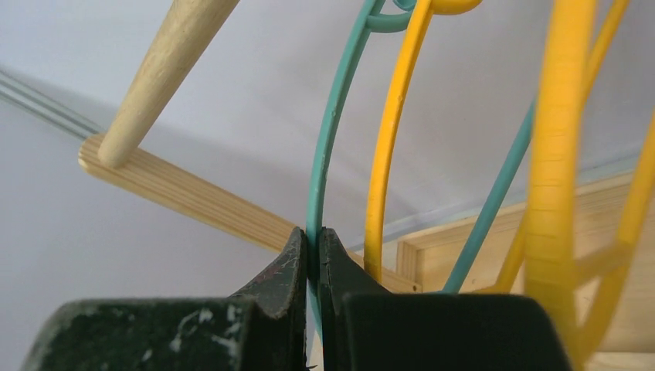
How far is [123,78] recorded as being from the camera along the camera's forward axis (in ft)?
1.845

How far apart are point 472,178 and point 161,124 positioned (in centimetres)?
60.5

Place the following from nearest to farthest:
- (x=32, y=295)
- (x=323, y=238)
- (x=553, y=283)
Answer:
(x=553, y=283)
(x=323, y=238)
(x=32, y=295)

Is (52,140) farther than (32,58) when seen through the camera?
Yes

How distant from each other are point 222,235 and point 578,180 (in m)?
0.721

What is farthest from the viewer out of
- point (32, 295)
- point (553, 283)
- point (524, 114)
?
point (32, 295)

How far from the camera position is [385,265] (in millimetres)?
758

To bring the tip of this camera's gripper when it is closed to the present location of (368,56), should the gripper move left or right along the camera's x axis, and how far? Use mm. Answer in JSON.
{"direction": "right", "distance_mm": 62}

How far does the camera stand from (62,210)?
0.602 metres

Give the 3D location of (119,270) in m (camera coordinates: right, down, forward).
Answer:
(-0.397, 0.158, 0.629)

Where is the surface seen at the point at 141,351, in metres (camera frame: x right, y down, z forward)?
(-0.017, 0.015, 0.030)

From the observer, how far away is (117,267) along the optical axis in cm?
62.8

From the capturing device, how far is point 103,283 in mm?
605

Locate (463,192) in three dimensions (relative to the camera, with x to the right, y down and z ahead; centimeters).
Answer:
(27.2, 0.9, 66.9)

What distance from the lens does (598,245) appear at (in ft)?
1.513

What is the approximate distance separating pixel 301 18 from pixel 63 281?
22.95 inches

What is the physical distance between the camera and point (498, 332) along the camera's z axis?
0.032m

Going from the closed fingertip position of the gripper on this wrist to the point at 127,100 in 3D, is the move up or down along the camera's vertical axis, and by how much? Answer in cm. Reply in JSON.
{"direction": "up", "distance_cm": 9.0}

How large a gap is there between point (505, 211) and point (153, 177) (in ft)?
1.699

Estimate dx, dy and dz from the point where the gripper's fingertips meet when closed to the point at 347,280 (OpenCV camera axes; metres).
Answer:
(0.009, 0.004, -0.062)

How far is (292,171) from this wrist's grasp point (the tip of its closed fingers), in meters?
0.561

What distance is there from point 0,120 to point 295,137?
52.2 centimetres

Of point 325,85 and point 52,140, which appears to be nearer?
point 325,85

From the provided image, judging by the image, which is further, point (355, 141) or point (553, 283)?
point (355, 141)

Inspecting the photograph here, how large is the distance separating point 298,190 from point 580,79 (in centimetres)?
69.3

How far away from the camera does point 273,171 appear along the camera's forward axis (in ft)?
2.338

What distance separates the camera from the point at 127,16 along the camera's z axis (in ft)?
1.544
